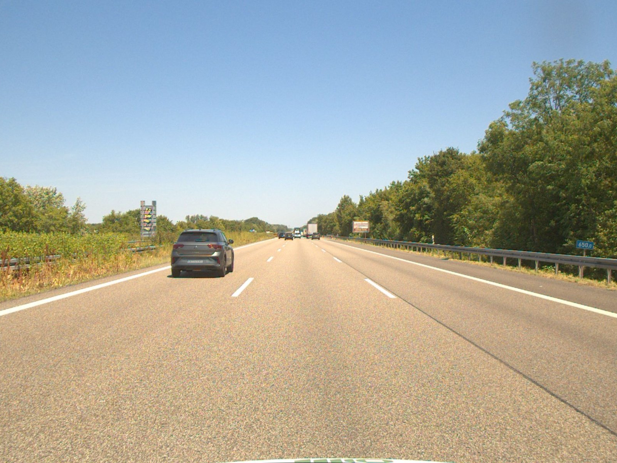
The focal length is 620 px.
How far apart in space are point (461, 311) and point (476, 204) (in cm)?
3871

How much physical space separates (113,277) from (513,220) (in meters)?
25.4

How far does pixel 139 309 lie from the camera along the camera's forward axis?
12.2 metres

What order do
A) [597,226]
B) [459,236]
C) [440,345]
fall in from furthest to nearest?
[459,236], [597,226], [440,345]

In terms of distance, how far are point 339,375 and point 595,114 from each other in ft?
96.3

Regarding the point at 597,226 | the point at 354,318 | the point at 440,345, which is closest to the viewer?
the point at 440,345

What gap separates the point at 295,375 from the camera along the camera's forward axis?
6624 mm

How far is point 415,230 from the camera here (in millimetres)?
65022

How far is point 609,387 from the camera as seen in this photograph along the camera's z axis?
6163 millimetres

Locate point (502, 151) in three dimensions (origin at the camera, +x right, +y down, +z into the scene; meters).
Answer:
(10.70, -4.24, 34.29)

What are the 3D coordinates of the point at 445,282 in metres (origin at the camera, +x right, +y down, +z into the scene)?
(4.18, 1.49, 18.96)

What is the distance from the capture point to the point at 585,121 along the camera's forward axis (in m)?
28.7

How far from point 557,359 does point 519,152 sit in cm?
2730

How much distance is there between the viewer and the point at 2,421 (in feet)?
16.2

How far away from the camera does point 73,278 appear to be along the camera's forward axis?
1874 centimetres

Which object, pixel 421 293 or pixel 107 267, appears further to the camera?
pixel 107 267

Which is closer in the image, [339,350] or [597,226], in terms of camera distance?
[339,350]

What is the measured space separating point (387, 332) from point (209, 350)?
290cm

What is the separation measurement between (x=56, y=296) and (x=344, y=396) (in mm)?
10715

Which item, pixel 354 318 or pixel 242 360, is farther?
pixel 354 318

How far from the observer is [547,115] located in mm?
31046

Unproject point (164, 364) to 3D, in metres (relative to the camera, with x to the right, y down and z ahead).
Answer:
(-1.66, 1.46, 7.20)

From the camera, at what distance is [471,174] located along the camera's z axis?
5497cm
